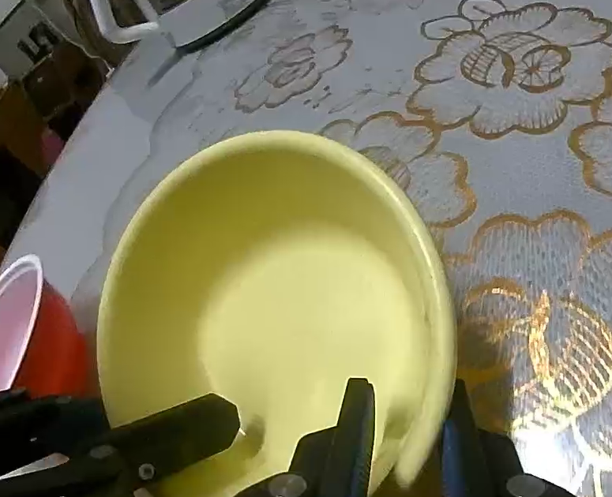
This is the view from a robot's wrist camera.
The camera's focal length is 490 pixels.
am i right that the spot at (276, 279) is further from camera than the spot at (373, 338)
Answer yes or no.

yes

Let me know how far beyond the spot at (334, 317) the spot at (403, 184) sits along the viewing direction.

I'd say 5.2cm.

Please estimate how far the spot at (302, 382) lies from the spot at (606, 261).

Around 11.2cm.

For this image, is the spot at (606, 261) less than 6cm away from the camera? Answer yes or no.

no

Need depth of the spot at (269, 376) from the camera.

Roughly 16.5cm.

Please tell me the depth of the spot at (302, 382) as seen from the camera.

The camera is 15.8cm from the spot at (302, 382).

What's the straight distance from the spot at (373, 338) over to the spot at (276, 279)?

roughly 4.2cm

